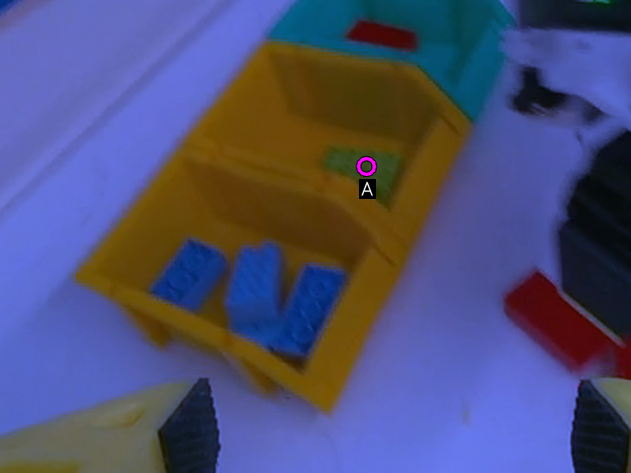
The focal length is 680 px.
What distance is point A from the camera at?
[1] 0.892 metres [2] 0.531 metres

2

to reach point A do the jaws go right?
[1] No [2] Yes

1

